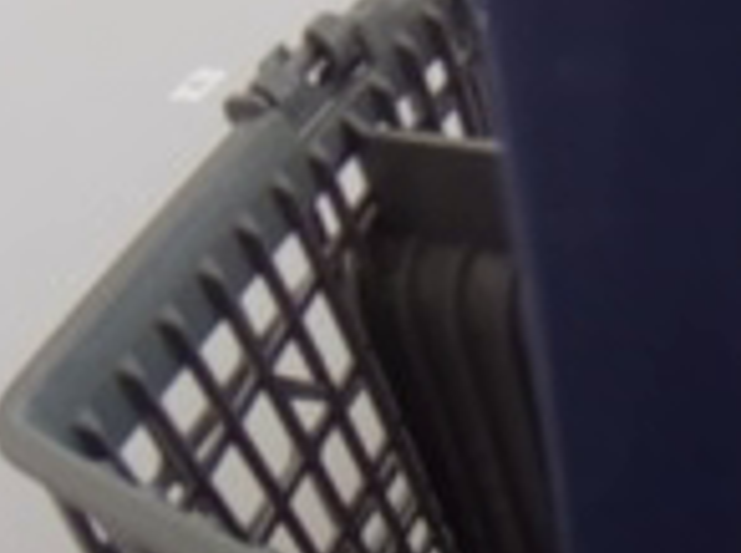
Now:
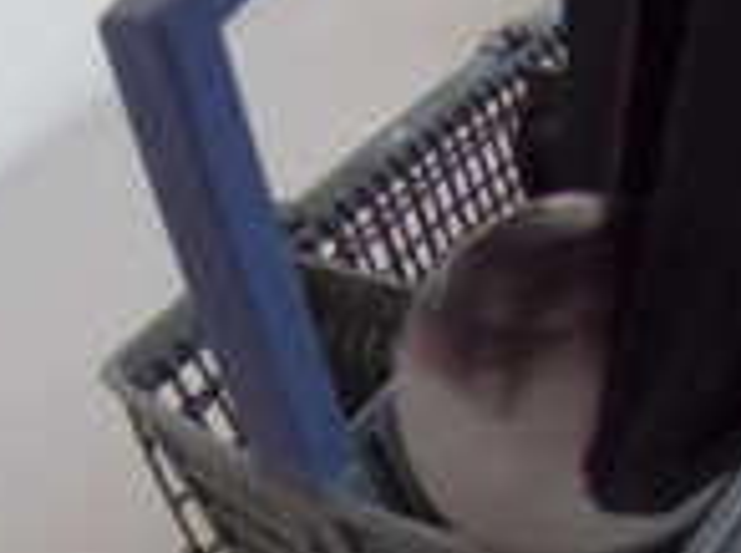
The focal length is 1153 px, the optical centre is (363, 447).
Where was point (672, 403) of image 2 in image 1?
moved
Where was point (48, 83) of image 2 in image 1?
out of view
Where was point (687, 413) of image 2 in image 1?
moved
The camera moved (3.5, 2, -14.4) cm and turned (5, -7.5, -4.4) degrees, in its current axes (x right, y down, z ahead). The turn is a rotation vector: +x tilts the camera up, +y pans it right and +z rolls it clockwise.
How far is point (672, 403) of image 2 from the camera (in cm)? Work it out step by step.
In image 1: it moved, so can't triangulate
Depth ≈ 10.4 cm
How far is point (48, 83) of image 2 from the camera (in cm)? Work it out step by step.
In image 1: out of view, so can't triangulate
Depth ≈ 72.6 cm
